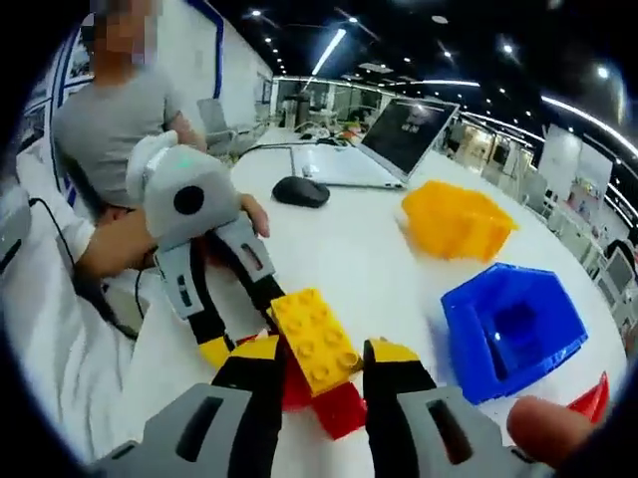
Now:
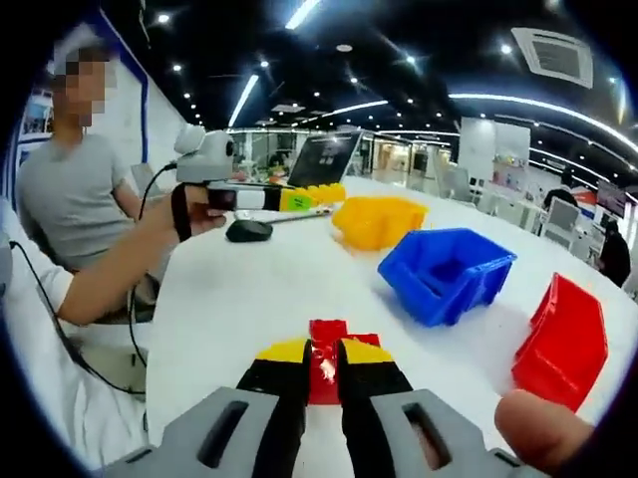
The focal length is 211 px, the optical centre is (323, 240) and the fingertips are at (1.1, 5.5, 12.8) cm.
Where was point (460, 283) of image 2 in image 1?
[530, 374]
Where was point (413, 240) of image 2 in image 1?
[494, 276]
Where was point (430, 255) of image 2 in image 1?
[504, 296]
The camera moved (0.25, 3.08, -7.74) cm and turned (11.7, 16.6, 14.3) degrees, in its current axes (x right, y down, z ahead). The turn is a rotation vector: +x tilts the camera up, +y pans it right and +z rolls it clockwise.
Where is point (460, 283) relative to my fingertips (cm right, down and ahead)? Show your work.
In image 1: (530, 374)
Lens distortion: too large to triangulate
Estimated depth ≈ 16.9 cm
Right of the camera ≈ 13.1 cm
Down from the camera ≈ 4.1 cm
Offset = (right, down, depth) − fingertips = (13.1, 4.1, 16.9) − (1.1, 5.5, 12.8) = (12.0, -1.4, 4.1) cm
Between the fingers? no
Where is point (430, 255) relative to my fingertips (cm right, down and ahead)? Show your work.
In image 1: (504, 296)
Lens distortion: significant, but it mostly cancels in the depth
Corrected for the turn = (504, 296) rotated by (-11.7, -16.6, -14.3) degrees = (435, 295)
Parallax in y = 295 − 255 = 40 px
Pixels from centre = 295 − 240 = 55 px
Depth = (focal length × move down − pixels from centre × move ahead) / parallax = (211 × 3.08 − 55 × (-7.74)) / 40 = (649.88 − (-425.7)) / 40 = 1075.58 / 40 = 26.9 cm
Right of the camera ≈ 15.0 cm
Down from the camera ≈ 2.1 cm
Offset = (right, down, depth) − fingertips = (15.0, 2.1, 26.9) − (1.1, 5.5, 12.8) = (13.9, -3.4, 14.1) cm
Between the fingers? no
